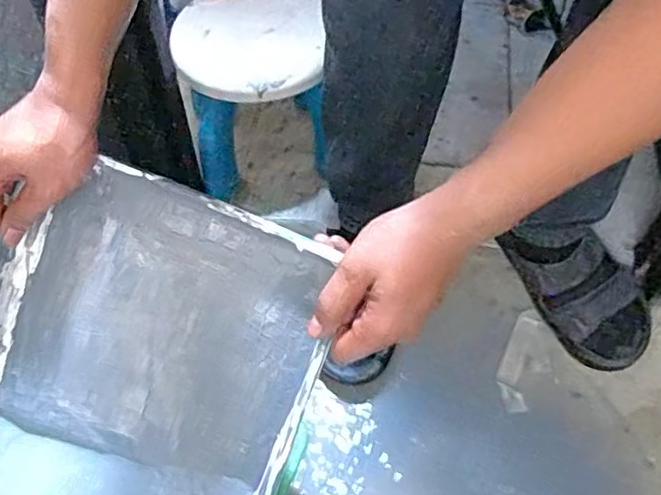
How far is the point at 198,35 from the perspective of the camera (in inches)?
31.89

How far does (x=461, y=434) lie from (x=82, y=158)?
21.56 inches

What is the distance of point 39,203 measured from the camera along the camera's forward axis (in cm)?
44.9

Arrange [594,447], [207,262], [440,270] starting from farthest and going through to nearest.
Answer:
[594,447]
[207,262]
[440,270]

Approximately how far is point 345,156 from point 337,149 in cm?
1.5

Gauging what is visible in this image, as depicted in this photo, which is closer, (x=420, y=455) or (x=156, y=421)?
(x=156, y=421)

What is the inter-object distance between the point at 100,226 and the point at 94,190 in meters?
0.030

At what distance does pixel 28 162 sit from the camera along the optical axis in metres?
0.421

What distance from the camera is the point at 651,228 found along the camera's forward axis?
85.5 cm

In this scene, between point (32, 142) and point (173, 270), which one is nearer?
point (32, 142)

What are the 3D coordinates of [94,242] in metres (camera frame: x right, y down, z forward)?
(-0.196, -0.004, 0.487)

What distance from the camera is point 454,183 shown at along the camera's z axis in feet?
1.331

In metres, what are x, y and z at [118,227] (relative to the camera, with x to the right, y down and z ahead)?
(-0.174, -0.016, 0.481)

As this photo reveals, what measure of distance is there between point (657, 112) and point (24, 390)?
52.6 cm

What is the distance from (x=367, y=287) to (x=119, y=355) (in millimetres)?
234

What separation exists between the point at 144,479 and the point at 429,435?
1.168 ft

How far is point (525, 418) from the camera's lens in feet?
2.509

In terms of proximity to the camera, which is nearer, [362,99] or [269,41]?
[362,99]

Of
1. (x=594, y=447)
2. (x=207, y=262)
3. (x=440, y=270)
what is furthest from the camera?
(x=594, y=447)

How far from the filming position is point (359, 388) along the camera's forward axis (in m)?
0.769

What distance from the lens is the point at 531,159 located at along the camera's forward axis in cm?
37.5

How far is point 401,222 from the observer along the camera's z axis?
41.8cm

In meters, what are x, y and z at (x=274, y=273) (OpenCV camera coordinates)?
(-0.045, 0.021, 0.472)
